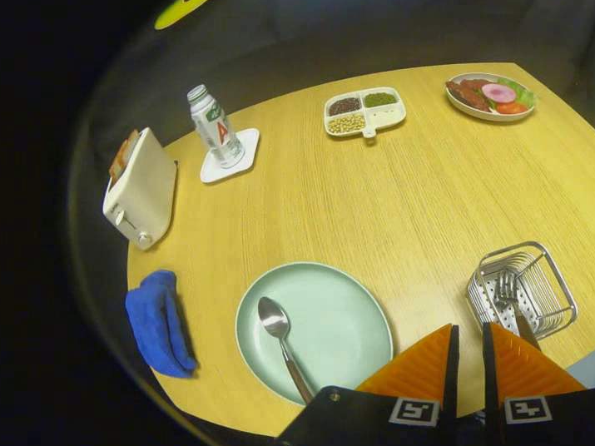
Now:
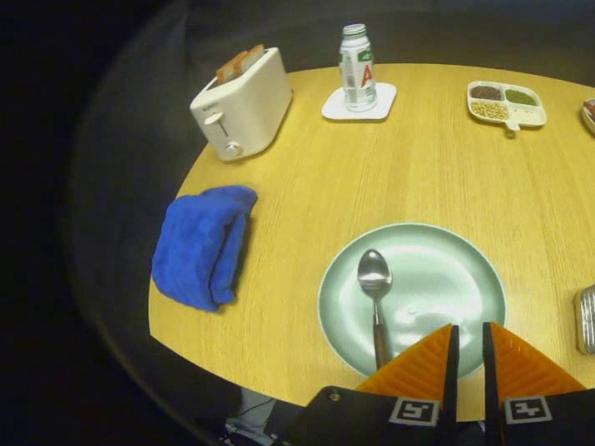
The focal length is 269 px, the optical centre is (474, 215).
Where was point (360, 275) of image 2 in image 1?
[262, 321]
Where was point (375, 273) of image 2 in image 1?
[273, 316]
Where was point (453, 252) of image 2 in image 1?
[327, 281]
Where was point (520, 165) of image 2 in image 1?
[383, 170]
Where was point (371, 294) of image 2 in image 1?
[277, 335]
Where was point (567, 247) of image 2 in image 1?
[445, 241]
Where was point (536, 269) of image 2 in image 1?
[416, 273]
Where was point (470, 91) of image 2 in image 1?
[327, 110]
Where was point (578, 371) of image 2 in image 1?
hidden
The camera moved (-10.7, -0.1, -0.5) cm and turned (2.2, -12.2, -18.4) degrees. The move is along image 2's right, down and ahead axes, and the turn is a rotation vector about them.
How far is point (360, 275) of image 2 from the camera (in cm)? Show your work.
Match in image 1: (262, 321)
Lens distortion: too large to triangulate
Estimated depth ≈ 26.4 cm
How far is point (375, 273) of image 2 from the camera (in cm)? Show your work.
Match in image 1: (273, 316)
Lens distortion: too large to triangulate
Estimated depth ≈ 27.0 cm
